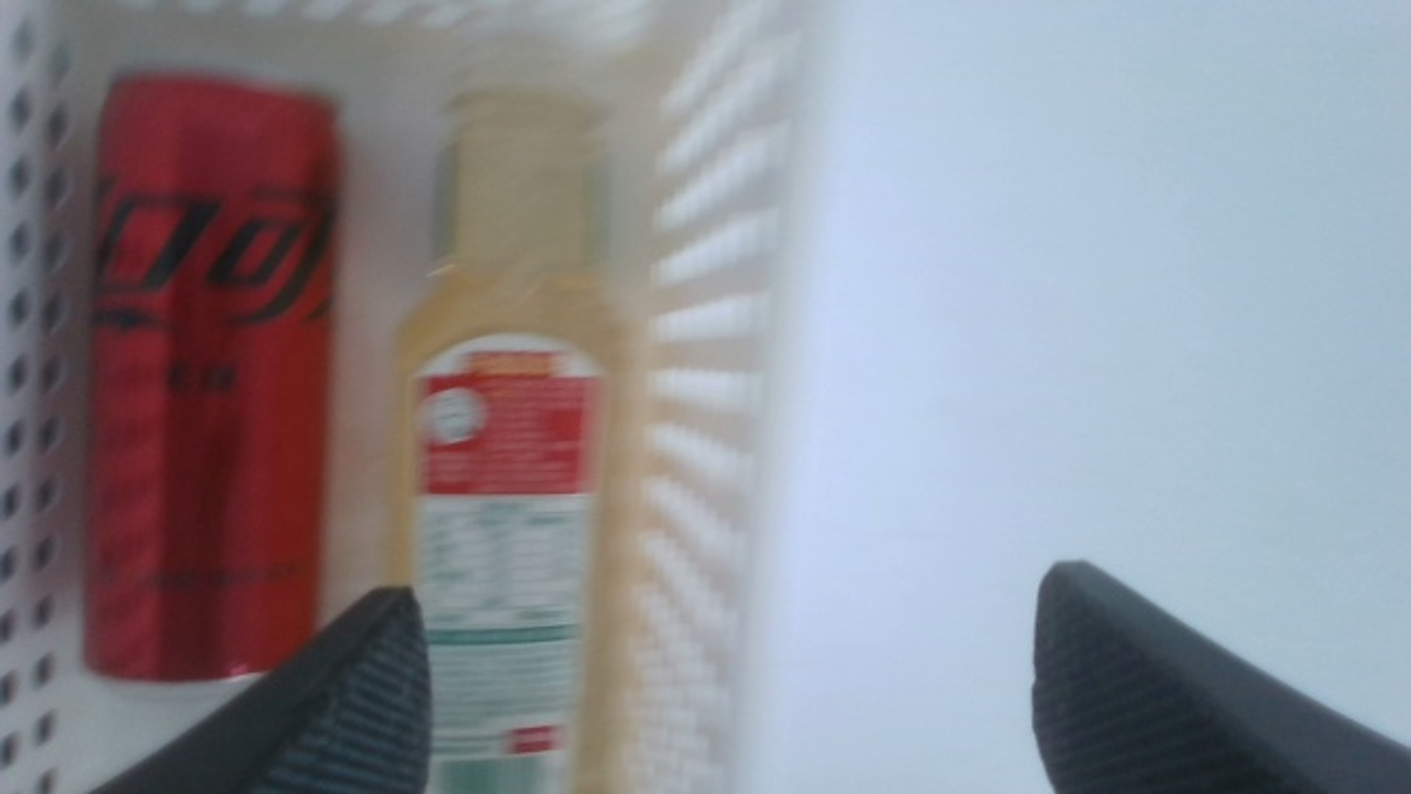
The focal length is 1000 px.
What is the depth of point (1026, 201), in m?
0.32
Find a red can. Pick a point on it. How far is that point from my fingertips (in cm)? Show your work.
Where the fingertips would meet: pixel (738, 656), depth ≈ 11.9 cm
Red can: pixel (217, 146), depth ≈ 22.4 cm
Forward = object depth - fingertip depth = 22.4 - 11.9 = 10.5 cm
Right of the fingertips ≈ -11.3 cm
Down from the fingertips ≈ -8.7 cm
Total distance = sqrt(forward^2 + right^2 + down^2) = sqrt(10.5^2 + (-11.3)^2 + (-8.7)^2) = 17.7 cm
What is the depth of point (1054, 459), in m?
0.32
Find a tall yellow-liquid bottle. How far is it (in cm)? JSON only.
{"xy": [512, 362], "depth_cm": 23.1}
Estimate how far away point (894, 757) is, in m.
0.31
